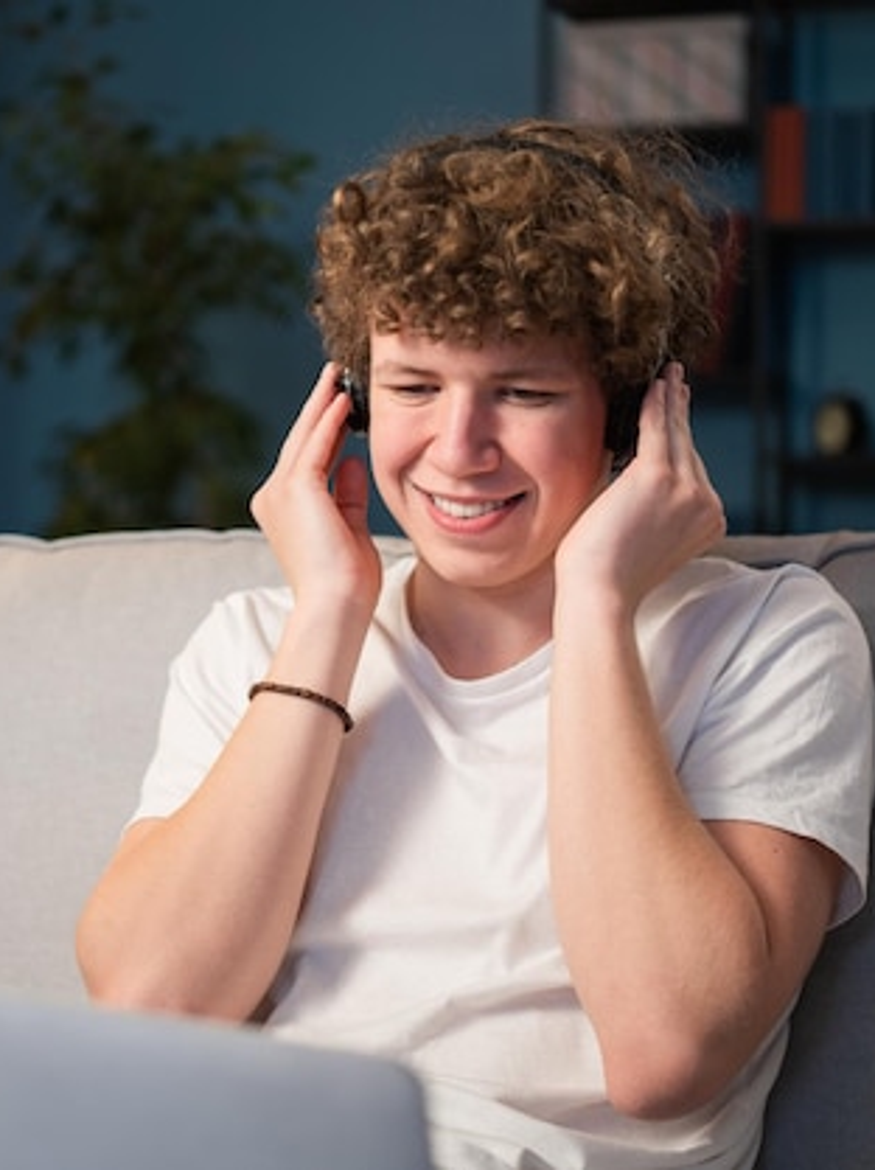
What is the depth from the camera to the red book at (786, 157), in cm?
493.8
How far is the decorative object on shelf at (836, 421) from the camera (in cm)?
498.0
